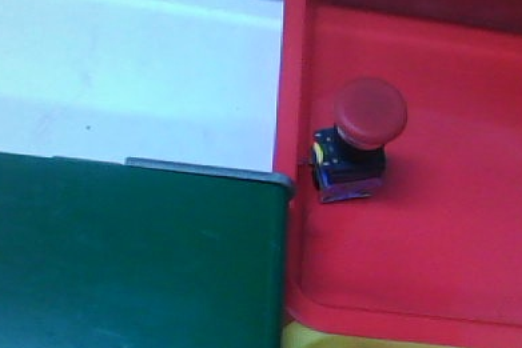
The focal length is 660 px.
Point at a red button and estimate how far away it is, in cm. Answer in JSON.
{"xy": [370, 111], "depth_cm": 32.6}
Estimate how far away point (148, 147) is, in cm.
38.8
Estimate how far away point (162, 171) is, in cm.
30.6
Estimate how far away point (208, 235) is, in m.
0.30
